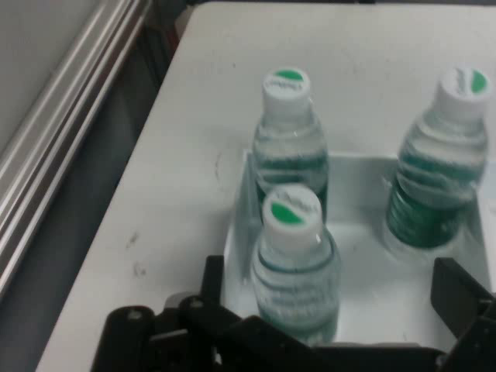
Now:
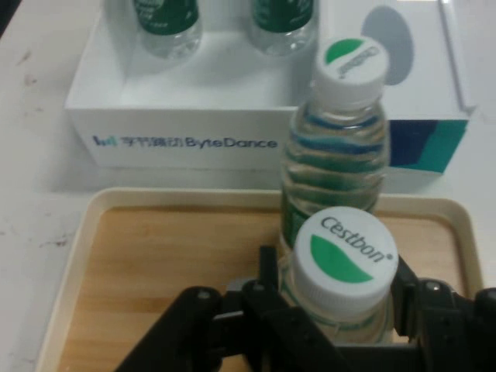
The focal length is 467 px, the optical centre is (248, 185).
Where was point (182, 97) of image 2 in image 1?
hidden
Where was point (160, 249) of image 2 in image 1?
out of view
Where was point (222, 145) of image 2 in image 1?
out of view
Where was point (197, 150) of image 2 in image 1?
out of view
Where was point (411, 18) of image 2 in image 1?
out of view
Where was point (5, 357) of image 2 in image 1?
out of view
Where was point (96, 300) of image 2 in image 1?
out of view
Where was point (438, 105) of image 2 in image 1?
out of view
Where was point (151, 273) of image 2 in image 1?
out of view
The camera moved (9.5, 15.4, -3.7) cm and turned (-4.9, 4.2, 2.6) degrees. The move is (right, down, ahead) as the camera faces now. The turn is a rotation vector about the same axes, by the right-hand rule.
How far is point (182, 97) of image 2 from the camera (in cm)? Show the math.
Match in image 1: hidden, so can't triangulate
Depth ≈ 45.8 cm
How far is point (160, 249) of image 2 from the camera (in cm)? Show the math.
Match in image 1: out of view, so can't triangulate
Depth ≈ 37.1 cm
